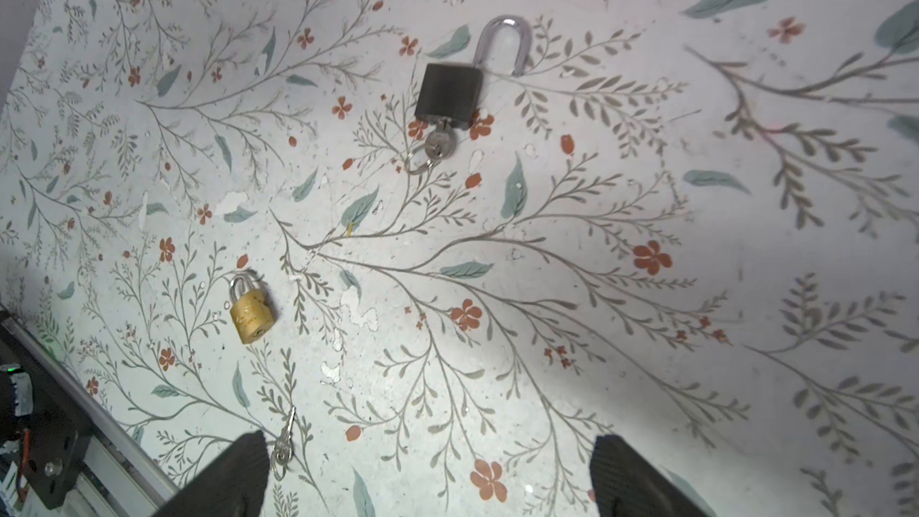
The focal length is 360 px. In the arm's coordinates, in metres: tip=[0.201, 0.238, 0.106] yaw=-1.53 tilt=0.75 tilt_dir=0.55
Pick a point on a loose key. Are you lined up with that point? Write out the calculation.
Loose key: pixel (284, 439)
Spot straight below the gripper: (505, 390)
Error right in the picture ~ -0.136 m
Error up in the picture ~ -0.036 m
Picture right, in the arm's axes = (cos(yaw), sin(yaw)) = (cos(-1.53), sin(-1.53)) = (0.041, -0.999)
Picture up, in the arm's axes = (-sin(yaw), cos(yaw)) = (0.999, 0.041)
Move = error right * picture right + error up * picture up = -0.136 * (0.041, -0.999) + (-0.036) * (0.999, 0.041) = (-0.042, 0.134) m
New position = tip + move = (0.201, 0.238) + (-0.042, 0.134) = (0.159, 0.372) m
Distance to move = sqrt((-0.042)**2 + 0.134**2) = 0.140 m
Lined up (within 0.02 m)? 0.140 >= 0.02, so no
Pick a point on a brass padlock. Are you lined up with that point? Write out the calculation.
Brass padlock: pixel (251, 313)
Spot straight below the gripper: (505, 390)
Error right in the picture ~ -0.156 m
Error up in the picture ~ 0.035 m
Picture right, in the arm's axes = (cos(yaw), sin(yaw)) = (cos(-1.53), sin(-1.53)) = (0.041, -0.999)
Picture up, in the arm's axes = (-sin(yaw), cos(yaw)) = (0.999, 0.041)
Move = error right * picture right + error up * picture up = -0.156 * (0.041, -0.999) + 0.035 * (0.999, 0.041) = (0.029, 0.157) m
New position = tip + move = (0.201, 0.238) + (0.029, 0.157) = (0.230, 0.395) m
Distance to move = sqrt(0.029**2 + 0.157**2) = 0.160 m
Lined up (within 0.02 m)? 0.160 >= 0.02, so no
